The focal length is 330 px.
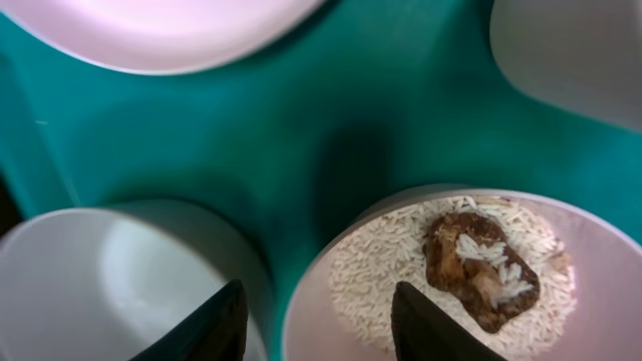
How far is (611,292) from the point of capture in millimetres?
109

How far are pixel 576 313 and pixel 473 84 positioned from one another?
96mm

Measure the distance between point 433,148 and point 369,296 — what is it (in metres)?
0.067

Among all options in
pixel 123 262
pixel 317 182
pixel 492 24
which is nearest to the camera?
pixel 492 24

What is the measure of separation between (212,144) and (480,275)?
0.123m

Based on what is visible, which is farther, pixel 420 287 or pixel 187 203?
pixel 187 203

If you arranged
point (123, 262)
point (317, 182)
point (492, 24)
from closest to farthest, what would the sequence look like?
point (492, 24), point (317, 182), point (123, 262)

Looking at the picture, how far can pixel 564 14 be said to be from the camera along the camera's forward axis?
0.220 feet

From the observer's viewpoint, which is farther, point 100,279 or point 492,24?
point 100,279

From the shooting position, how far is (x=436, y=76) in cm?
12.7

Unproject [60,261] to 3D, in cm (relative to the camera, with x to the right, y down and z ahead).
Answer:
(-11.7, 3.7, 14.6)

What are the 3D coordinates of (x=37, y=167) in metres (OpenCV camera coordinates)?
(-0.140, -0.006, 0.161)

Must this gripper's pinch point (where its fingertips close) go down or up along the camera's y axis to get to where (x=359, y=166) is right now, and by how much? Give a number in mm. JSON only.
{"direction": "up", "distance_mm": 40}

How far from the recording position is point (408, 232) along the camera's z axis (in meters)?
0.124

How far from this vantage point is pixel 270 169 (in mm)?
148

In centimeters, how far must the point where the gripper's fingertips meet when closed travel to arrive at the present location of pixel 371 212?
5.7

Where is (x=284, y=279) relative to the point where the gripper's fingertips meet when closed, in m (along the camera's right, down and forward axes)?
(-0.017, 0.015, 0.067)

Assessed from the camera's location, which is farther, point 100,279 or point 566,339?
point 100,279

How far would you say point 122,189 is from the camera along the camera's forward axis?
0.163 m

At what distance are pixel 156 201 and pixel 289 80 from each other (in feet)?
0.283

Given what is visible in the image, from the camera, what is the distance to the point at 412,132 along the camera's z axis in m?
0.134

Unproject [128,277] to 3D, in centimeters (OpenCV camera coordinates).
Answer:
(-10.0, 5.2, 17.0)

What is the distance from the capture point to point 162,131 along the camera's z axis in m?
0.152

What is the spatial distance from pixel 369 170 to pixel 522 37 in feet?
0.233

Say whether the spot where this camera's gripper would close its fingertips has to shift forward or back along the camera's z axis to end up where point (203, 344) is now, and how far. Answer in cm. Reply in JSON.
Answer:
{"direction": "back", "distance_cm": 3.2}

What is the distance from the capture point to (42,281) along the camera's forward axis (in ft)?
0.469

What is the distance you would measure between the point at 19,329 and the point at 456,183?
0.197 m
